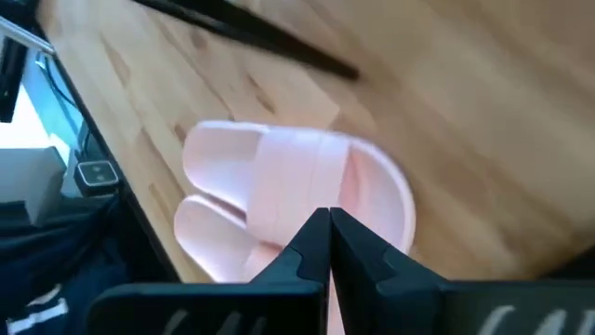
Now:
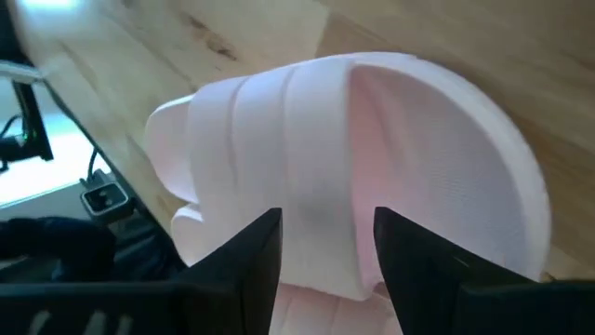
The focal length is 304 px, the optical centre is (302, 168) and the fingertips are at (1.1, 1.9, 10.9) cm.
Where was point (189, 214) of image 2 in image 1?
[201, 200]
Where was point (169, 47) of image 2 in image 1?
[222, 86]
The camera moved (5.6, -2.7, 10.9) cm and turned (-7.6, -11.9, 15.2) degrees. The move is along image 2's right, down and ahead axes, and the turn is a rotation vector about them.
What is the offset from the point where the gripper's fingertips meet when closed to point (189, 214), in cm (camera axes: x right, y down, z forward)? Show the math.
Match in image 1: (201, 200)
Lens distortion: small
With the camera's turn undone = (201, 200) rotated by (7.6, 11.9, -15.2) degrees = (273, 175)
Disparity in x = 273 - 189 = 84 px
Pixels from centre = 273 - 302 = -29 px
Depth = (focal length * move right - pixels from centre * move ahead) / disparity = (304 * 5.6 - (-29) * 10.9) / 84 = (1702.4 - (-316.1)) / 84 = 2018.5 / 84 = 24.0 cm
Right of the camera = (x - centre x) * depth / focal length = (189 - 302) * 24.0 / 304 = -8.9 cm
Down from the camera = (y - centre y) * depth / focal length = (214 - 168) * 24.0 / 304 = 3.6 cm
Offset = (right, down, depth) - fingertips = (-8.9, 3.6, 24.0) - (1.1, 1.9, 10.9) = (-10.0, 1.7, 13.1) cm
Would the fingertips close on that exact spot? no
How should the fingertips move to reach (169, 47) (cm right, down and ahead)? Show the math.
Match in image 1: (222, 86)
Lens distortion: small
With the camera's turn undone = (222, 86) rotated by (7.6, 11.9, -15.2) degrees = (261, 62)
Disparity in x = 261 - 169 = 92 px
Pixels from centre = 261 - 302 = -41 px
Depth = (focal length * move right - pixels from centre * move ahead) / disparity = (304 * 5.6 - (-41) * 10.9) / 92 = (1702.4 - (-446.9)) / 92 = 2149.3 / 92 = 23.4 cm
Right of the camera: about -10.4 cm
Down from the camera: about -9.4 cm
Offset = (right, down, depth) - fingertips = (-10.4, -9.4, 23.4) - (1.1, 1.9, 10.9) = (-11.5, -11.3, 12.5) cm
Would the fingertips close on that exact spot? no
